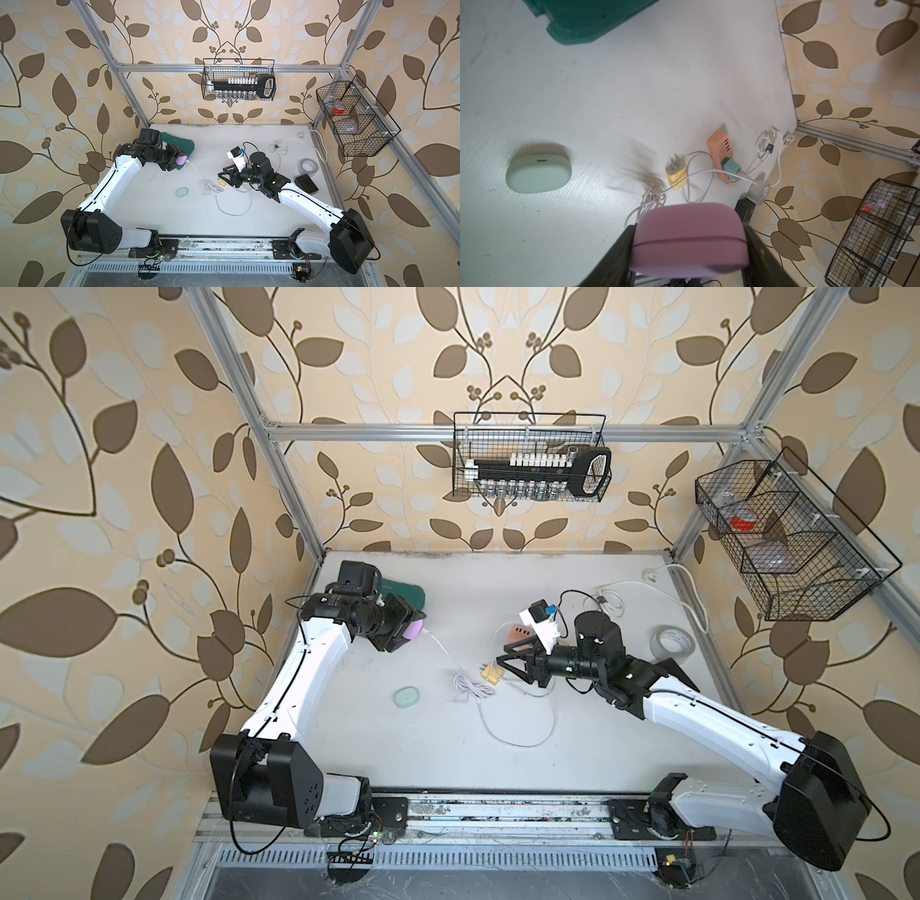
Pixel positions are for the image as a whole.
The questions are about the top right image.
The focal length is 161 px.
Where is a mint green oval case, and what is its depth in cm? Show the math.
Pixel: (538, 170)
Opposite edges: (537, 154), (539, 192)
Apparent size = √((539 - 537)² + (192 - 154)²) = 38 px
Physical size ≈ 4.4 cm
Depth = focal length · physical size / apparent size = 161 · 4.4 / 38 = 18.6 cm
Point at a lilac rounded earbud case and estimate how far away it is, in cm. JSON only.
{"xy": [689, 238], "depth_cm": 7.3}
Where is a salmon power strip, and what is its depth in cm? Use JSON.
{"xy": [718, 147], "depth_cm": 37.8}
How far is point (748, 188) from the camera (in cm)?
65.3
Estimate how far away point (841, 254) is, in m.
0.547
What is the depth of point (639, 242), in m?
0.075
